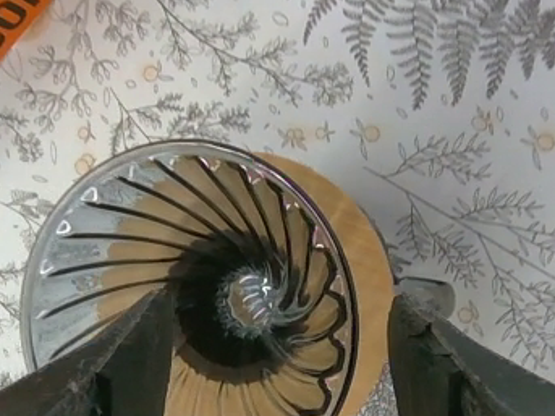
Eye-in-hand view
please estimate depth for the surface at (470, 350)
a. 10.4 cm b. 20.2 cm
a. 10.4 cm
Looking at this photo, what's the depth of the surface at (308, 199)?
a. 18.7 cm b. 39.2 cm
a. 18.7 cm
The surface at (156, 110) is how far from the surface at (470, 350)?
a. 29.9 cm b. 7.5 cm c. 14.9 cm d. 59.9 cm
a. 29.9 cm
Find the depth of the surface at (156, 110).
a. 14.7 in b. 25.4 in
a. 14.7 in
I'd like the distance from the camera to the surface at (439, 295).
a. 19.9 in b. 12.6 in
b. 12.6 in
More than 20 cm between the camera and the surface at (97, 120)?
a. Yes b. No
a. Yes
